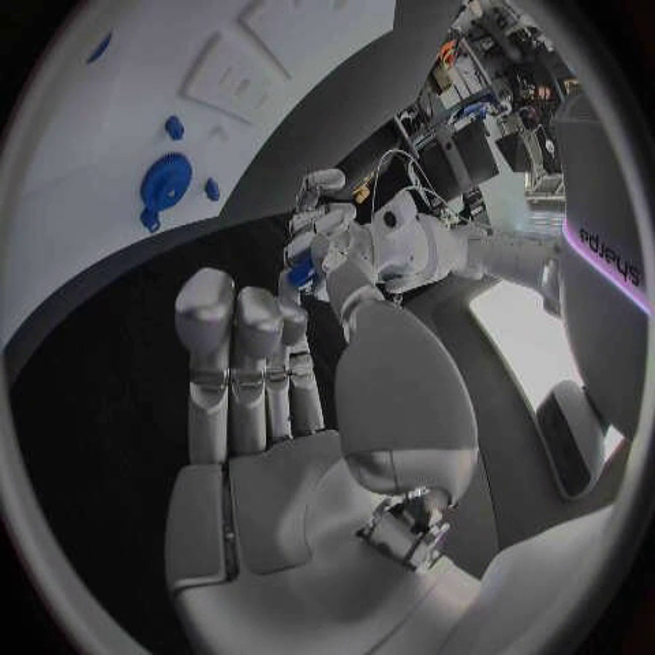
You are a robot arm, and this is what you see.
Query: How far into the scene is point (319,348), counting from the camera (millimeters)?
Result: 1248
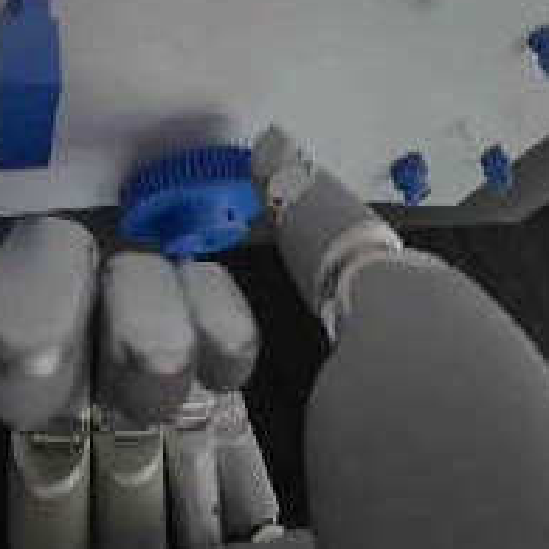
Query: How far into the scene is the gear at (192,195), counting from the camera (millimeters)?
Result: 136
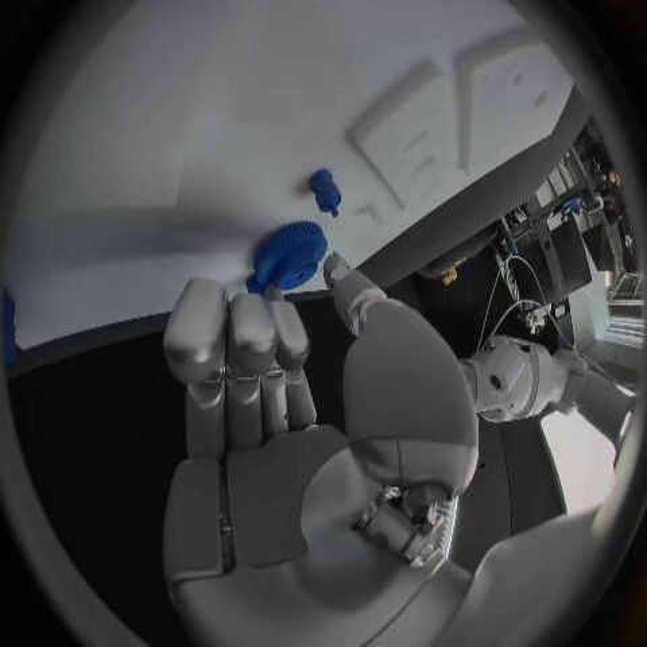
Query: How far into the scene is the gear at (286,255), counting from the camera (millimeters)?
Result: 120
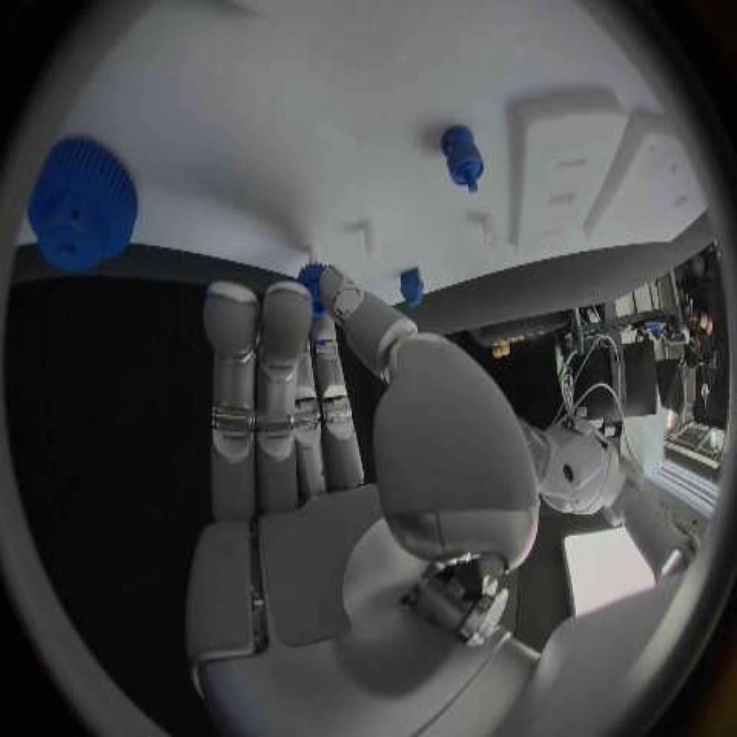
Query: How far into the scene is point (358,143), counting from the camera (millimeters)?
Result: 61
